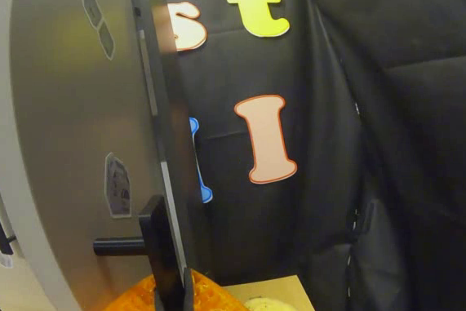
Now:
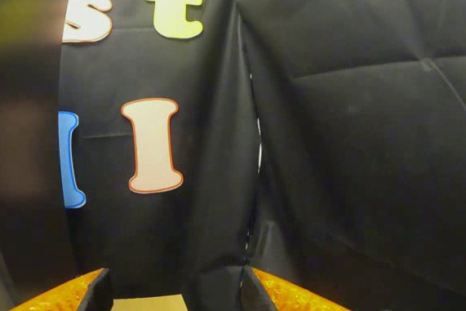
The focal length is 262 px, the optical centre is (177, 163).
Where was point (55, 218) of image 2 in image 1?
[202, 214]
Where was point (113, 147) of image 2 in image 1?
[232, 144]
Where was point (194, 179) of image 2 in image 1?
[305, 166]
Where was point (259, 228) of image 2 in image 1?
[365, 207]
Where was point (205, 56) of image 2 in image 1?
[297, 51]
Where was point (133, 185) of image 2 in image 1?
[253, 177]
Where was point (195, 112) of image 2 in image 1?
[299, 105]
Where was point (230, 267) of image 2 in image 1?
[339, 246]
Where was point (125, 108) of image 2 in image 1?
[238, 108]
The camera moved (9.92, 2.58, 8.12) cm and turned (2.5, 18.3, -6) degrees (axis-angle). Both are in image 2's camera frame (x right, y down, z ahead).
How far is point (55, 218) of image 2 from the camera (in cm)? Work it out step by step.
In image 1: (202, 214)
Lens distortion: too large to triangulate
Depth by eye ≈ 46.6 cm
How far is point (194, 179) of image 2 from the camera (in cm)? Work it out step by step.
In image 1: (305, 166)
Lens distortion: too large to triangulate
Depth by eye ≈ 80.1 cm
